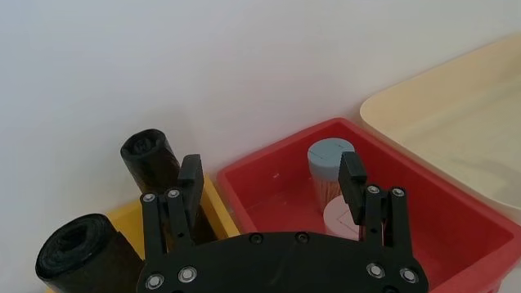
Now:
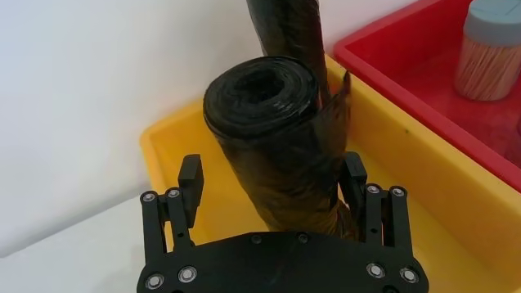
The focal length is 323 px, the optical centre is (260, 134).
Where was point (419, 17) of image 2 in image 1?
[293, 148]
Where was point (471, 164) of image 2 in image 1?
hidden
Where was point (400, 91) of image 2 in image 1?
[245, 216]
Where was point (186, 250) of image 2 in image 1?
on the gripper
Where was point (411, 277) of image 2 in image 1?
on the gripper
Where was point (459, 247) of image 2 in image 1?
out of view
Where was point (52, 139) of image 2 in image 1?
out of view
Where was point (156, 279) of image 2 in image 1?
on the gripper
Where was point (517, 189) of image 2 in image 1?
out of view
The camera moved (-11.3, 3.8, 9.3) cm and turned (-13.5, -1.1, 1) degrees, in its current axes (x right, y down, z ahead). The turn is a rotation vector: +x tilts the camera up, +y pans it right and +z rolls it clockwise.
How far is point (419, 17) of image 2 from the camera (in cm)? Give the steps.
Match in image 1: (293, 148)
Lens distortion: small
With the camera's turn undone = (293, 148) rotated by (13.5, 1.1, -1) degrees = (300, 70)
Disparity in x = 300 - 419 = -119 px
Pixels from centre = 300 - 260 = 40 px
Depth = (focal length × move right - pixels from centre × move ahead) / disparity = (323 × (-11.3) - 40 × 9.3) / (-119) = (-3649.9 - 372) / (-119) = -4021.9 / (-119) = 33.8 cm
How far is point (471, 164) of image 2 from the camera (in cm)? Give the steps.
Match in image 1: hidden, so can't triangulate
Estimated depth ≈ 18.6 cm
